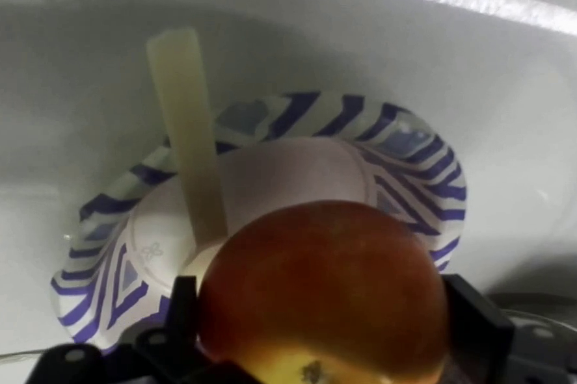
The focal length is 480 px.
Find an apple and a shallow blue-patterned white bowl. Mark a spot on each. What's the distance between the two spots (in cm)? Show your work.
Apple: at (324, 303), depth ≈ 12.6 cm
Shallow blue-patterned white bowl: at (327, 173), depth ≈ 18.4 cm
Gap across the image ≈ 4.4 cm
Depth gap = 18.4 − 12.6 = 5.8 cm
Total distance = √(gap across the image² + depth gap²) = √(4.4² + 5.8²) = 7.3 cm
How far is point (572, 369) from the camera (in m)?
0.10
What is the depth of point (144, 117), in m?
0.15
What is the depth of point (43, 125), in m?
0.15
